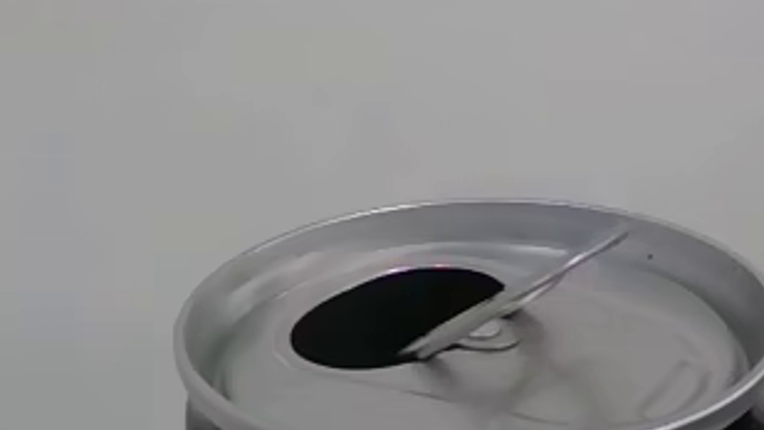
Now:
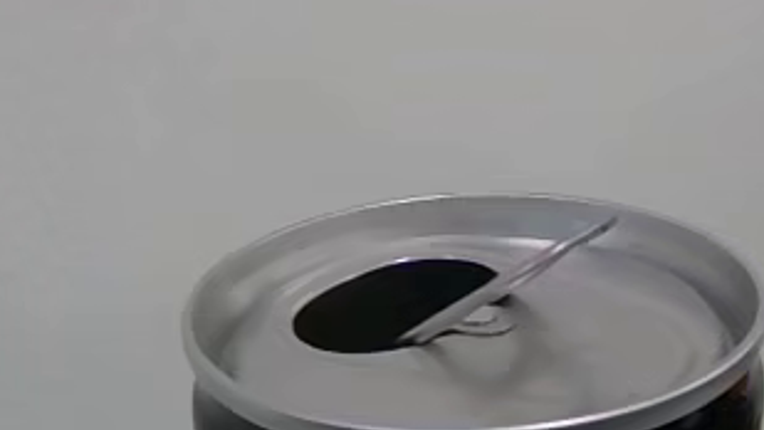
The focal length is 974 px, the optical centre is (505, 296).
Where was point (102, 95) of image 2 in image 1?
[278, 92]
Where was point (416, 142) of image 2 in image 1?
[508, 167]
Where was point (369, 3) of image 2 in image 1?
[489, 51]
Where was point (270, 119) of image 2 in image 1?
[399, 131]
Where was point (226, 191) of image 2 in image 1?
[356, 184]
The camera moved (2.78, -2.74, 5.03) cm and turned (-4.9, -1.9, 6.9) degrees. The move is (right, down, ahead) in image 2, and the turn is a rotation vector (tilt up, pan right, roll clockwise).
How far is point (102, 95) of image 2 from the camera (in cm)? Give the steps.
Match in image 1: (278, 92)
Lens distortion: small
With the camera's turn undone = (278, 92) rotated by (4.9, 1.9, -6.9) degrees = (279, 33)
Disparity in x = 279 - 102 = 177 px
Pixels from centre = 279 - 505 = -226 px
Depth = (focal length * move right - pixels from centre * move ahead) / disparity = (974 * 2.78 - (-226) * 5.03) / 177 = (2707.72 - (-1136.78)) / 177 = 3844.5 / 177 = 21.7 cm
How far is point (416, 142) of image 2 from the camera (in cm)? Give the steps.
Match in image 1: (508, 167)
Lens distortion: small
With the camera's turn undone = (508, 167) rotated by (4.9, 1.9, -6.9) degrees = (520, 80)
Disparity in x = 520 - 416 = 104 px
Pixels from centre = 520 - 505 = 15 px
Depth = (focal length * move right - pixels from centre * move ahead) / disparity = (974 * 2.78 - 15 * 5.03) / 104 = (2707.72 - 75.45) / 104 = 2632.27 / 104 = 25.3 cm
